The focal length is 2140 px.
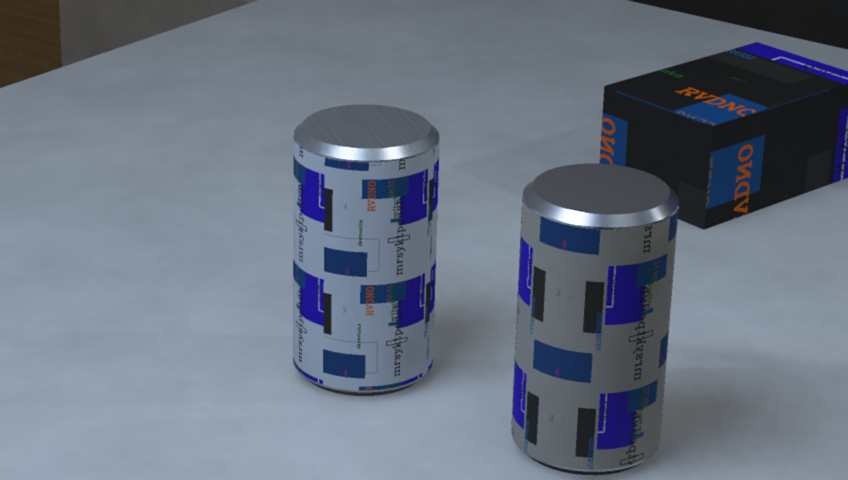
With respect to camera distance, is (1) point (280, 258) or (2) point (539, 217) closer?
(2) point (539, 217)

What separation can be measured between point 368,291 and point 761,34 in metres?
0.632

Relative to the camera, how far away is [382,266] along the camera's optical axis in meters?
0.960

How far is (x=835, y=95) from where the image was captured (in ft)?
4.016

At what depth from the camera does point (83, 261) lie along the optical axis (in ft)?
3.677

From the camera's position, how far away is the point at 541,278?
0.897m

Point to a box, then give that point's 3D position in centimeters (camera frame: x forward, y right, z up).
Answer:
[731, 130], at (116.9, 16.8, 6.0)

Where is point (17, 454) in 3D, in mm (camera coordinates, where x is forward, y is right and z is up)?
(930, -176, -93)

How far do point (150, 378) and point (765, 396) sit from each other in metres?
0.287

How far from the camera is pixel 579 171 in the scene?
92.2 cm

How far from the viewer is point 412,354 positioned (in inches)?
38.83

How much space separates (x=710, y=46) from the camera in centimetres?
148.4

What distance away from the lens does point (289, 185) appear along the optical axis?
1.226m

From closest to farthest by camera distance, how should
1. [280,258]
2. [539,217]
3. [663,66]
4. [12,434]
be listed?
[539,217]
[12,434]
[280,258]
[663,66]

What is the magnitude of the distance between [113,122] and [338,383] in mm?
389

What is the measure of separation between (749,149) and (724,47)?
0.311 m

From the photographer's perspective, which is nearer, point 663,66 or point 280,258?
point 280,258

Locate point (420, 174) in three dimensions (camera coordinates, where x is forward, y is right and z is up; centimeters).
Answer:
(95.3, -0.2, 2.9)
